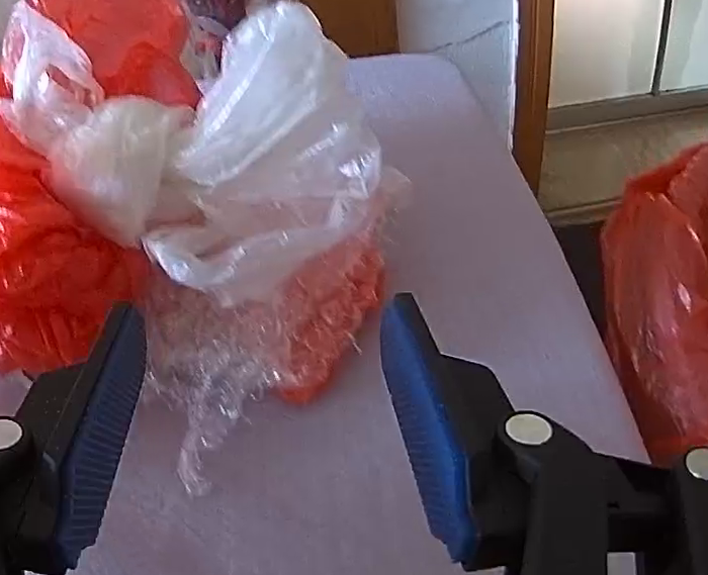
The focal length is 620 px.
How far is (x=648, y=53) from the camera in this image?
131.3 cm

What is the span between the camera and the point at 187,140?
18.8 centimetres

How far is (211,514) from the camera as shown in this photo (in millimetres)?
187

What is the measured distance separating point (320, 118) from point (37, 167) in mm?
95

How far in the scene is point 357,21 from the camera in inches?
33.51

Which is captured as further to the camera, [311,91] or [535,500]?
[311,91]

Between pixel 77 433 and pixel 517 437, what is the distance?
59 mm

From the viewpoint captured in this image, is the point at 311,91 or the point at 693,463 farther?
the point at 311,91

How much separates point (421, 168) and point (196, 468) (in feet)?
0.579

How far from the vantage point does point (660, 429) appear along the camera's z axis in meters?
0.195

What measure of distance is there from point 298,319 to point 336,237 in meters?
0.032

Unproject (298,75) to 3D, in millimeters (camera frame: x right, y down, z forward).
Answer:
(-15, -59, 168)

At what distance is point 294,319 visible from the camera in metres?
0.204

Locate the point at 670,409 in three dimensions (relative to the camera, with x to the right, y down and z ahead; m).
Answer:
(0.109, 0.047, 0.194)

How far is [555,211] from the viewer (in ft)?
4.151

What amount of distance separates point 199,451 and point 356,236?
0.089m

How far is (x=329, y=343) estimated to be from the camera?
8.39 inches

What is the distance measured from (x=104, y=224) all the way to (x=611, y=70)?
142.8cm

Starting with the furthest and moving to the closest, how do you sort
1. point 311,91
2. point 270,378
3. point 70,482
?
1. point 270,378
2. point 311,91
3. point 70,482

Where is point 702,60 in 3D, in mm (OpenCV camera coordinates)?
(912, -519, 1345)

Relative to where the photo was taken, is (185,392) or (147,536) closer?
(147,536)

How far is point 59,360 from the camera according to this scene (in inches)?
7.27

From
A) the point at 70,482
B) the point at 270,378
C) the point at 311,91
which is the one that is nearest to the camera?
the point at 70,482
